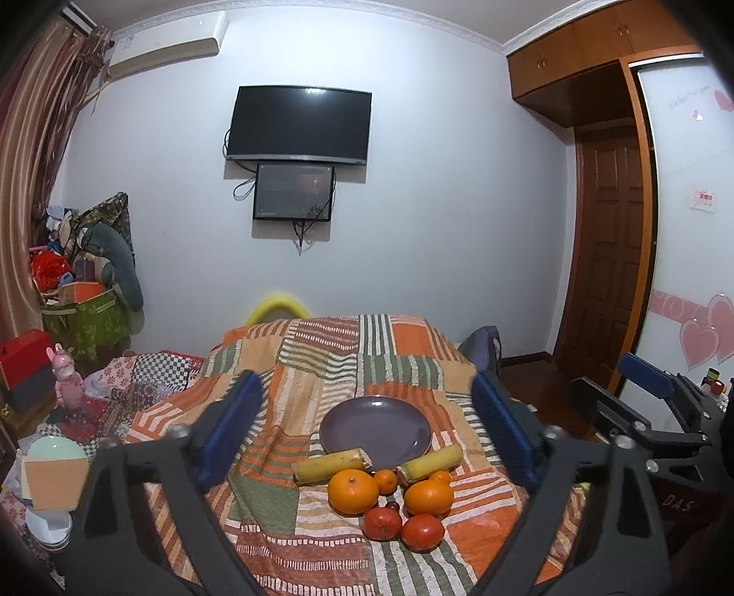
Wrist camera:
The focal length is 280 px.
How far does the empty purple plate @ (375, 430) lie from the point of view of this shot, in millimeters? 470
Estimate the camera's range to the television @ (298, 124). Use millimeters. 1197
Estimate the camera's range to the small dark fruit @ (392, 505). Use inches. 11.2
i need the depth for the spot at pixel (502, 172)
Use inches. 62.1
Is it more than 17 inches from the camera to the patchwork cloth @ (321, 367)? Yep
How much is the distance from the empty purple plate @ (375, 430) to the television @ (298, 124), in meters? 1.369
